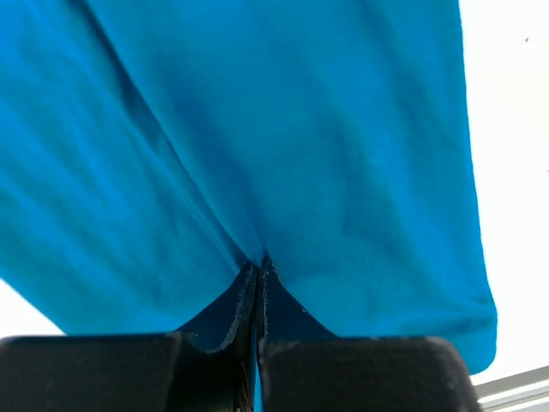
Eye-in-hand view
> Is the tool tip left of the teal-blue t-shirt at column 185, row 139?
no
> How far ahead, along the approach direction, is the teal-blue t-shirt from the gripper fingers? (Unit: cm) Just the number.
2.3
